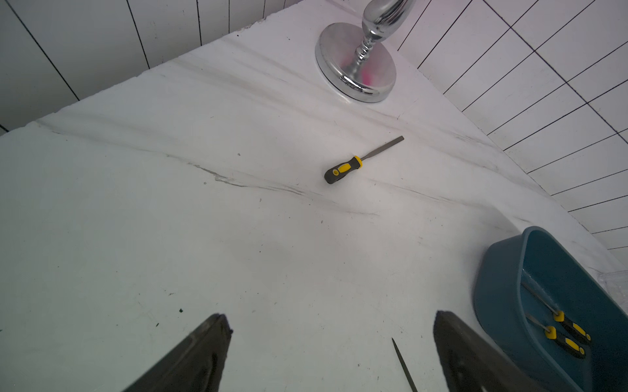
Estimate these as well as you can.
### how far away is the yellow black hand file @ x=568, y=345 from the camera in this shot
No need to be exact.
318 millimetres

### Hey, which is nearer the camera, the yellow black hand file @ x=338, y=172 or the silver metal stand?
the yellow black hand file

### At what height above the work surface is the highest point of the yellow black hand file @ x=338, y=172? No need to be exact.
15 millimetres

